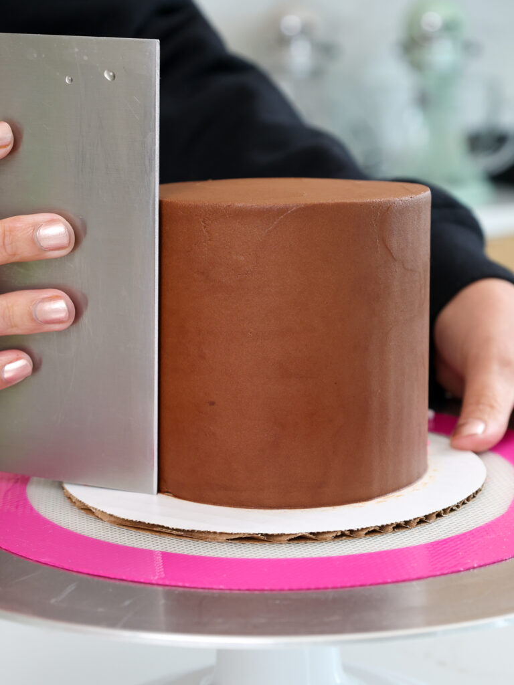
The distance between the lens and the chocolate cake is 626 mm.
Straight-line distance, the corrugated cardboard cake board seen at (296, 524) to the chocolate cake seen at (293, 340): 87 mm.
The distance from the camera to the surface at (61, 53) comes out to 617 mm.
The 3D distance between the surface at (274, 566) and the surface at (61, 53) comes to 256 mm.
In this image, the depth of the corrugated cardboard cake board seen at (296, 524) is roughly 619 mm.
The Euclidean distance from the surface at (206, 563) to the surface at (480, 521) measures 137 mm.
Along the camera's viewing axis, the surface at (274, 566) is 583 mm out.
